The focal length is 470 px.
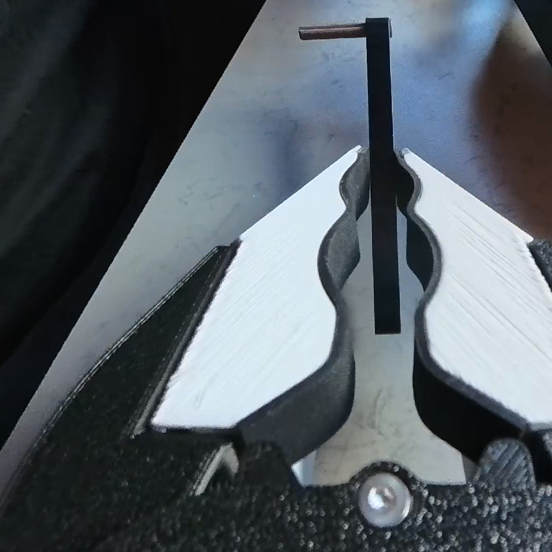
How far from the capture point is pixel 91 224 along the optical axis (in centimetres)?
26.2

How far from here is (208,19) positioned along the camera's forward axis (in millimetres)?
284

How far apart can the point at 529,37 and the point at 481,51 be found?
0.023m

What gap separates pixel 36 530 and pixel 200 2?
0.962 feet

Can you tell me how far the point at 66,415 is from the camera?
0.077m

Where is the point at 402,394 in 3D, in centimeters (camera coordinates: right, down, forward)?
(4.1, 3.7, 15.1)

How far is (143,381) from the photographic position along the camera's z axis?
0.257 ft

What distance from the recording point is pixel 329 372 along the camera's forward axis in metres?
0.073

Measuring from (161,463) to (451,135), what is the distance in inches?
5.77

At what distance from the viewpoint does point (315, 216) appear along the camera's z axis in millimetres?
104

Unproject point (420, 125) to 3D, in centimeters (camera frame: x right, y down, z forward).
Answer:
(5.6, -5.8, 16.7)

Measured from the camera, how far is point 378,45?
14.0 centimetres

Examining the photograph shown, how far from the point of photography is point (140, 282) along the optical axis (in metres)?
0.173

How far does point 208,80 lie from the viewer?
0.286 metres

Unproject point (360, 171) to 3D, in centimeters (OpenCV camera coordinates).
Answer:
(2.3, -2.8, 12.0)
